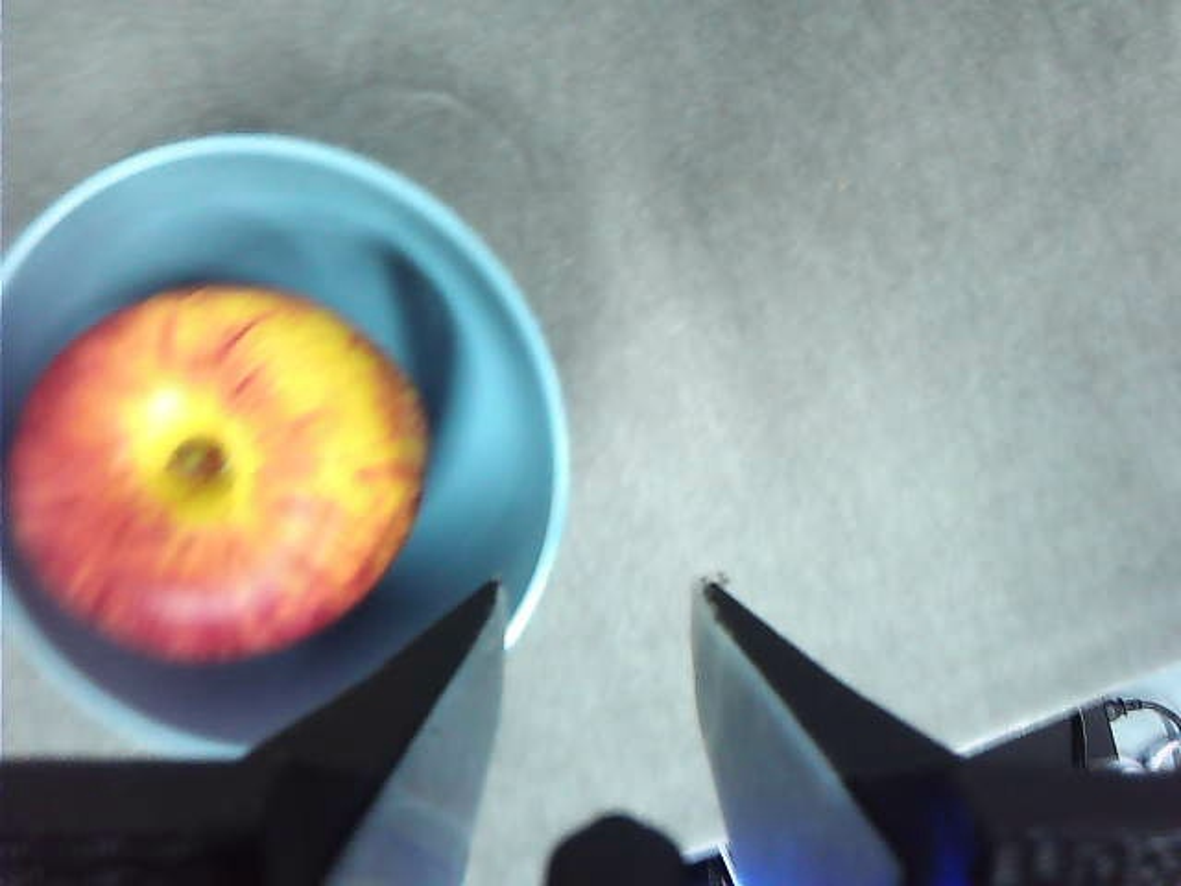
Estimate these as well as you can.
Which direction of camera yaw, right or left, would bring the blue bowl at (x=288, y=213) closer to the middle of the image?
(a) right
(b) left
(b)
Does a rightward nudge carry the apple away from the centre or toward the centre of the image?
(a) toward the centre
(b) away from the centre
(a)
